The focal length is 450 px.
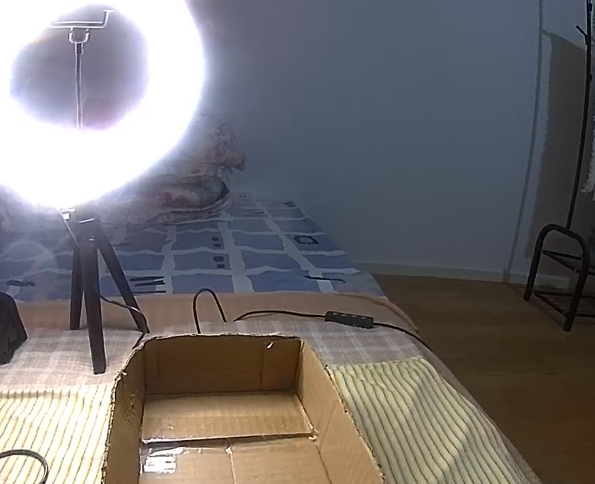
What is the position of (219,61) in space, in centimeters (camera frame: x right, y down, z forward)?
(-28.6, -73.8, 166.7)

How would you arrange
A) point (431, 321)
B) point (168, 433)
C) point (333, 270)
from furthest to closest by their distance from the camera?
point (431, 321) → point (333, 270) → point (168, 433)

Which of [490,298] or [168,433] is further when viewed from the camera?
[490,298]

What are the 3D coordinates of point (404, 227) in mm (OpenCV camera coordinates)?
(484, -81, 1991)

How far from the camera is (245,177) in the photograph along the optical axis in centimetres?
179.1

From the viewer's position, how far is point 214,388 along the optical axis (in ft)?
1.383

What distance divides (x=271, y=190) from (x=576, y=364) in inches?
53.35

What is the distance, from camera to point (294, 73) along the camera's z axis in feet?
5.689

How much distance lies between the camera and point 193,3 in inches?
62.60

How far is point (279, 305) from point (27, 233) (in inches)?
34.87

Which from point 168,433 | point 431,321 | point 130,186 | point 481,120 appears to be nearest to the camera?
point 168,433

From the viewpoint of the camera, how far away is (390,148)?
188.3 centimetres

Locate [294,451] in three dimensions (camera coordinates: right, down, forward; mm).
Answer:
(-1, 176, 347)

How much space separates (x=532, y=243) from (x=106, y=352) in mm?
2168

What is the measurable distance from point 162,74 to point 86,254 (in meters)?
0.224

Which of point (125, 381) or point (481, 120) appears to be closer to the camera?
point (125, 381)

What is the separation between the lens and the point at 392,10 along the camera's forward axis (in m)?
1.717

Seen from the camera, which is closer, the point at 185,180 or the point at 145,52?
the point at 145,52

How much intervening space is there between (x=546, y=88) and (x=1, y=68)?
2256 millimetres

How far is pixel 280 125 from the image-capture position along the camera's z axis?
1.778m

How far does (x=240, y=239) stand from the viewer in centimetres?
112.7

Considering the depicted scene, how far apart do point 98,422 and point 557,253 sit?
199.0cm

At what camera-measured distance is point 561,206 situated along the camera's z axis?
2.066 meters
